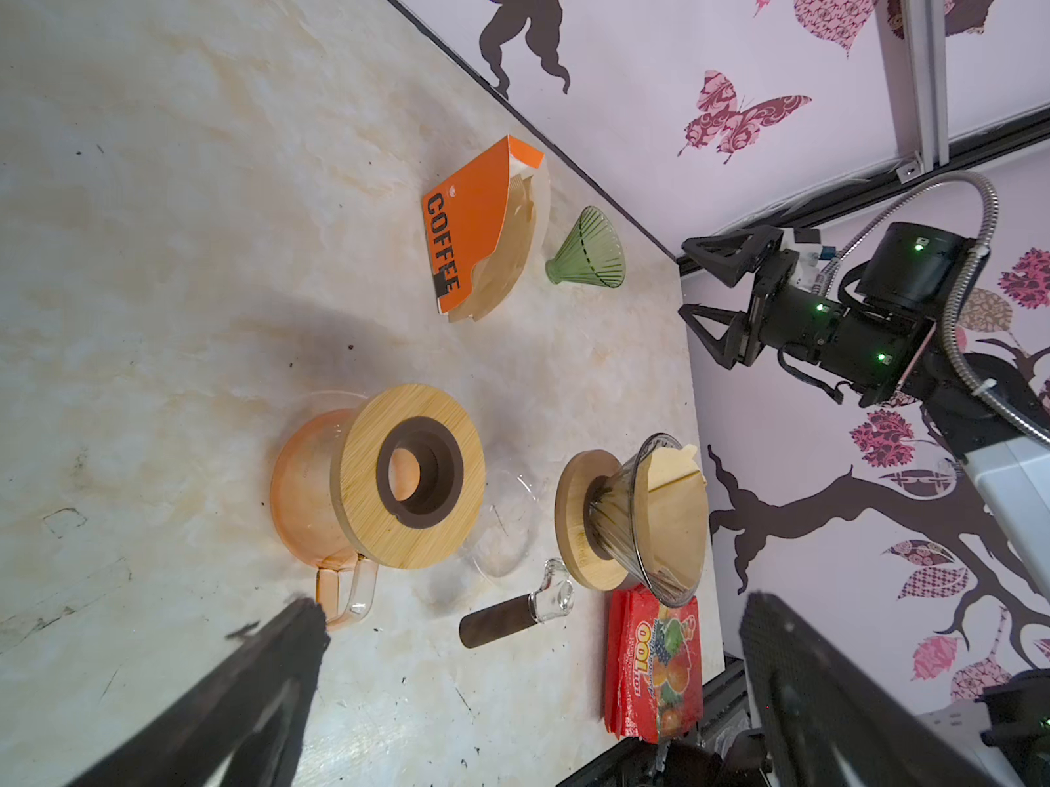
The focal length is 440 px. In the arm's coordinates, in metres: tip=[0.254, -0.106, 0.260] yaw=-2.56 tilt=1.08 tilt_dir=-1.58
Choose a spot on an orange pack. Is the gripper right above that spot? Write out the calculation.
Orange pack: at (486, 211)
Going straight down, the gripper lands at: (215, 582)
Gap right in the image ≈ 0.121 m
Gap up in the image ≈ 0.269 m
Image right, in the arm's axes = (cos(yaw), sin(yaw)) = (cos(-2.56), sin(-2.56)) = (-0.836, -0.549)
Image up, in the arm's axes = (-sin(yaw), cos(yaw)) = (0.549, -0.836)
Move = gap right · image right + gap up · image up = 0.121 · (-0.836, -0.549) + 0.269 · (0.549, -0.836) = (0.047, -0.291) m
Goal = tip + move = (0.254, -0.106) + (0.047, -0.291) = (0.301, -0.397) m
Length of the move = √(0.047² + (-0.291)²) = 0.295 m
Lined up (within 0.02 m)? 0.295 ≥ 0.02, so no
